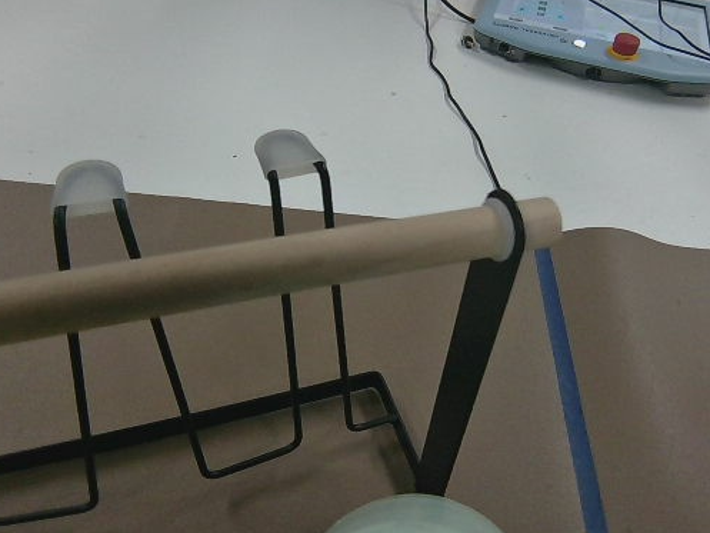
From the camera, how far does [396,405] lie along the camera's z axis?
1.105 feet

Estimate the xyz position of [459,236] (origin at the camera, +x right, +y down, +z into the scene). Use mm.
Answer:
(26, -8, 168)

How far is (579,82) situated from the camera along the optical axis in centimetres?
77.0

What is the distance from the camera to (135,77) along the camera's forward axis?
70.8 centimetres

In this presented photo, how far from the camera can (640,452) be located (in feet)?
1.077

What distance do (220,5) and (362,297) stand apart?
595mm

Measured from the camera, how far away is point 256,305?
372 mm

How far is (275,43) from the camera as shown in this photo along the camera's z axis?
0.779 meters

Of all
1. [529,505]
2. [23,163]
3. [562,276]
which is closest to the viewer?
[529,505]

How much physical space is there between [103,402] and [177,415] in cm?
3.7

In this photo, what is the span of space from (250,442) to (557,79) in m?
0.618

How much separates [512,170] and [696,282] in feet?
0.863

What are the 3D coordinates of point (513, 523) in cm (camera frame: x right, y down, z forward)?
(7.1, 11.5, 30.0)

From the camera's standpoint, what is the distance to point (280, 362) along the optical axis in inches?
13.70

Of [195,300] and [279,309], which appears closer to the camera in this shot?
[195,300]

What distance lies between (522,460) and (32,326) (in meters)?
0.245

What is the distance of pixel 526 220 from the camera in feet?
0.560

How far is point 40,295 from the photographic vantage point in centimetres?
14.5

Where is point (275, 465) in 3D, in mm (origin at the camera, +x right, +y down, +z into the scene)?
(-37, 91, 309)

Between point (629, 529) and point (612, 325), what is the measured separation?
0.393ft

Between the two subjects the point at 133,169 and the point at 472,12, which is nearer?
the point at 133,169

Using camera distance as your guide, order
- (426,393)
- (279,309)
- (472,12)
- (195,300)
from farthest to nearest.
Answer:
(472,12) → (279,309) → (426,393) → (195,300)

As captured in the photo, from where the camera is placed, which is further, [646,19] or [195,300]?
[646,19]
